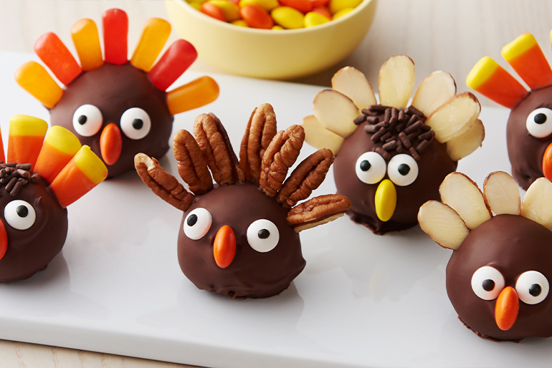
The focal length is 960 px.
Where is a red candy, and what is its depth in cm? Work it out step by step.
Location: (115, 36)
Edge pixels: (114, 8), (117, 64)
Span in the image = √((117 - 114)² + (64 - 8)²) = 56 px
Real span ≈ 1.9 cm
Distance from the camera = focal length · real span / span in the image = 960 · 1.9 / 56 = 32.6 cm
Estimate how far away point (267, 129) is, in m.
0.277
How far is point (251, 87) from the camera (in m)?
0.363
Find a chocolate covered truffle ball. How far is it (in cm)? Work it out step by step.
Location: (244, 205)
Edge pixels: (212, 114), (262, 297)
Span in the image = √((262 - 212)² + (297 - 114)²) = 190 px
Real span ≈ 5.5 cm
Distance from the camera = focal length · real span / span in the image = 960 · 5.5 / 190 = 27.8 cm
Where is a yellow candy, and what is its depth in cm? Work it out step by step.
Location: (150, 44)
Edge pixels: (138, 68), (163, 19)
Span in the image = √((163 - 138)² + (68 - 19)²) = 55 px
Real span ≈ 1.8 cm
Distance from the camera = focal length · real span / span in the image = 960 · 1.8 / 55 = 31.4 cm
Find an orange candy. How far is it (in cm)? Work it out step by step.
Location: (257, 17)
Edge pixels: (240, 8), (273, 25)
Span in the image = √((273 - 240)² + (25 - 8)²) = 37 px
Real span ≈ 1.4 cm
Distance from the camera = focal length · real span / span in the image = 960 · 1.4 / 37 = 36.3 cm
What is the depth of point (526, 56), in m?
0.310
